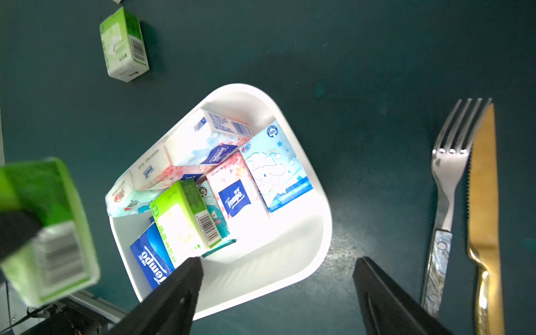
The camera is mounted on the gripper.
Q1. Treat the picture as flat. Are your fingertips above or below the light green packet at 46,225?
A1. In the picture, the fingertips are below the light green packet at 46,225.

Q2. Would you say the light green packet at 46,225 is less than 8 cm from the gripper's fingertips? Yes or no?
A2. no

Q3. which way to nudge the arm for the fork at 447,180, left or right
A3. Looks like right.

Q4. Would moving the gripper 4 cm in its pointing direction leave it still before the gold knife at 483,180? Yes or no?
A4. yes

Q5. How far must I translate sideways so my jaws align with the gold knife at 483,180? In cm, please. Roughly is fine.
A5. That's 18 cm to the right.

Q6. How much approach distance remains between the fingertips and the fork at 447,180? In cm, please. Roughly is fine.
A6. Around 8 cm forward.

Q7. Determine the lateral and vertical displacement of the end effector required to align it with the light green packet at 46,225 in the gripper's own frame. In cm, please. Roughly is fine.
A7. Go 11 cm to the left and 2 cm up.

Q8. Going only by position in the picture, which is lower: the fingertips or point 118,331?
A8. In the picture, point 118,331 appears lower than the fingertips.

